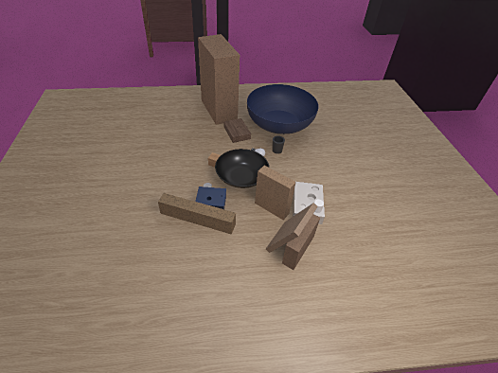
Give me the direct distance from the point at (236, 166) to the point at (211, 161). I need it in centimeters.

7.6 cm.

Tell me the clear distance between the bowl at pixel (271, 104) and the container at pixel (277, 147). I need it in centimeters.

2.3 cm.

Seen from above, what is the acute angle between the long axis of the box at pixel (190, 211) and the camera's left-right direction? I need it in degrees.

17 deg.

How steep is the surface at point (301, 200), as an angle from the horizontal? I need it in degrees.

1 deg.

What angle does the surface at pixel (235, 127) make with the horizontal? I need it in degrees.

1 deg.

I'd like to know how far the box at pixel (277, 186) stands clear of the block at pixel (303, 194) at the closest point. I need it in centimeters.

0.9 cm.

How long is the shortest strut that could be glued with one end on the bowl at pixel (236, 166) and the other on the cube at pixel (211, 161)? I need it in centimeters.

0.9 cm.

